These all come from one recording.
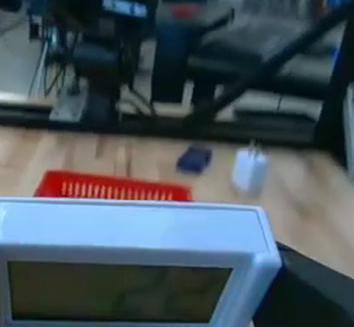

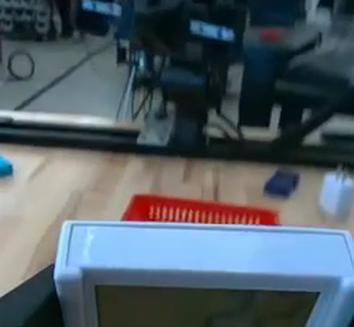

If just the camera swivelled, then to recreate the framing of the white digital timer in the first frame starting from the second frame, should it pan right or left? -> right
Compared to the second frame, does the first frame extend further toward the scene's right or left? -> right
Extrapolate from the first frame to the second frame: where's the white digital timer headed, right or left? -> right
